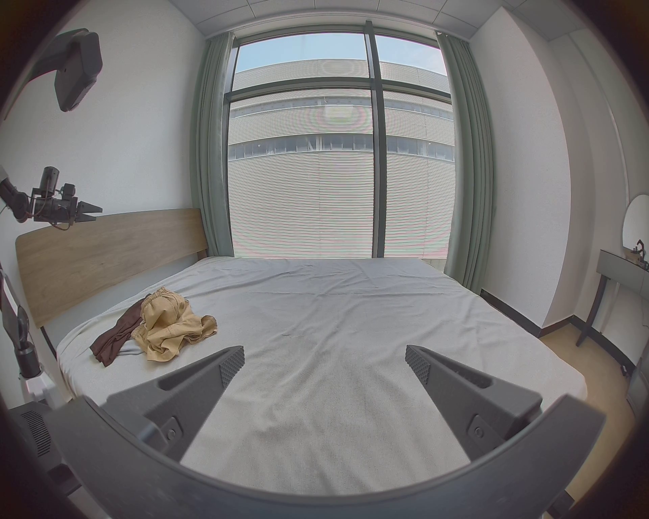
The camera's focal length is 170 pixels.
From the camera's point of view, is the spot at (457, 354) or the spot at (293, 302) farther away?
The spot at (293, 302).

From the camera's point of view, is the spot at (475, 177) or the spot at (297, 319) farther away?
The spot at (475, 177).

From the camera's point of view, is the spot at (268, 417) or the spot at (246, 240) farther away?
The spot at (246, 240).

